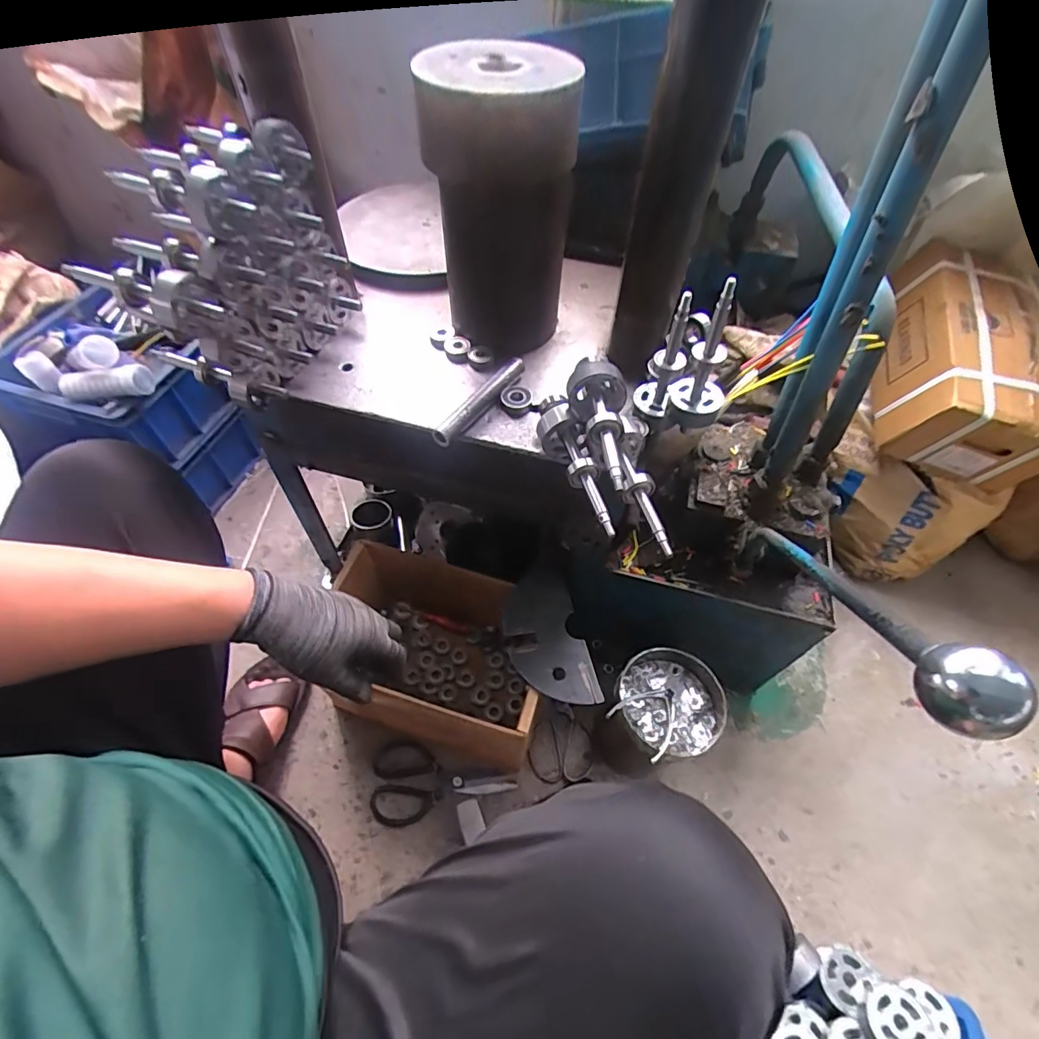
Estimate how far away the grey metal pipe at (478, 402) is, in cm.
55.0
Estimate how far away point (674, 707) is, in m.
0.61
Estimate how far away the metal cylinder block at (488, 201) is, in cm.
52.0
